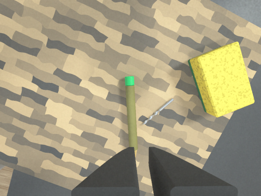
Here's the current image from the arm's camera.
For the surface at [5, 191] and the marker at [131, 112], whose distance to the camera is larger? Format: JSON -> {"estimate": "surface at [5, 191]"}
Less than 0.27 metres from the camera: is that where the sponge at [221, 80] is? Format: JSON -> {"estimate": true}
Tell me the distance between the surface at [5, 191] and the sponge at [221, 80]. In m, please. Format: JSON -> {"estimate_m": 1.663}
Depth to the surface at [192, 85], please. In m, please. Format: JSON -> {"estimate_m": 0.239}
